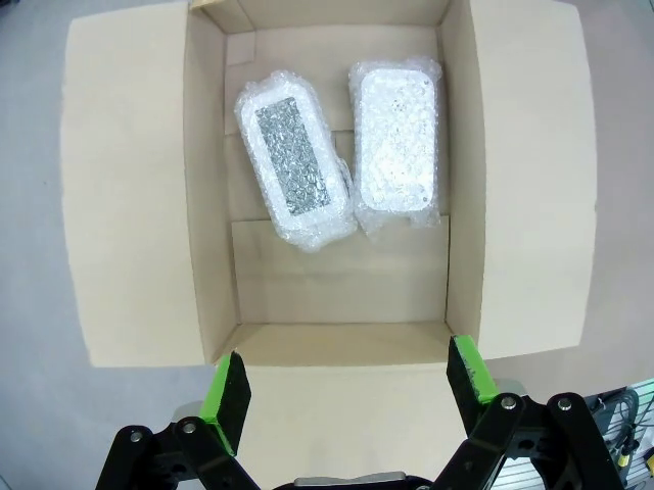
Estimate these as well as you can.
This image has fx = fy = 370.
What's the depth to point x=230, y=204? Answer: It's about 0.410 m away.
Find the depth of point x=468, y=17. Answer: About 0.265 m from the camera.
which is nearer, point x=78, y=132 or the open brown cardboard box at x=209, y=204 Answer: It's point x=78, y=132.
Which is at a greater distance from the camera, point x=117, y=48 or point x=425, y=43? Answer: I think point x=425, y=43.
Find the distance between point x=453, y=405 and the camera. Answer: Maybe 0.319 m.
What's the straight distance from the open brown cardboard box at x=209, y=204 over to point x=468, y=17? Answer: 0.303 m
